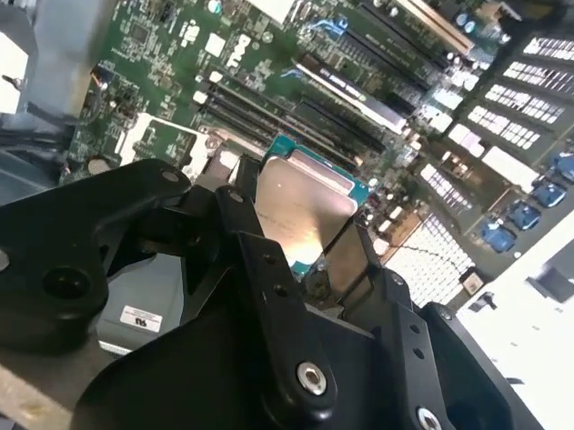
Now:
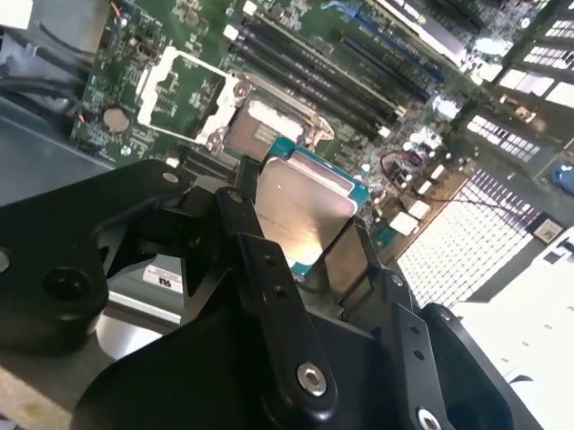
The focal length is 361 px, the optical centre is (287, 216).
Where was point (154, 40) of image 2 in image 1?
[132, 101]
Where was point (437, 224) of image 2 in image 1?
[391, 264]
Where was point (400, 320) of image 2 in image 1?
on the gripper
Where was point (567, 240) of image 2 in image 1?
[485, 294]
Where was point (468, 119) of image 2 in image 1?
[421, 166]
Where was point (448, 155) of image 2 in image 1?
[406, 198]
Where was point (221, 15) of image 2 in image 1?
[192, 80]
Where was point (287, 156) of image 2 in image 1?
moved
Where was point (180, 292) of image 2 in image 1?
[155, 331]
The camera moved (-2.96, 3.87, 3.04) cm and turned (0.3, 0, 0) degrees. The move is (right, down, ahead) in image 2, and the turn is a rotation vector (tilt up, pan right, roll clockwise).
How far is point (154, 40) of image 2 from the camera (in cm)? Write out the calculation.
In image 1: (132, 101)
Lens distortion: small
With the camera's turn undone = (132, 101) rotated by (-0.3, 0, 0) degrees = (132, 103)
Disparity in y = 103 - 40 = 63 px
Pixels from centre = 103 - 216 = -113 px
Depth = (focal length × move down - pixels from centre × move ahead) / disparity = (361 × 3.87 - (-113) × 3.04) / 63 = (1397.07 - (-343.52)) / 63 = 1740.59 / 63 = 27.6 cm
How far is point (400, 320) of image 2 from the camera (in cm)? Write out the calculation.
In image 1: it moves with the camera, so can't triangulate
Estimated depth ≈ 9.1 cm
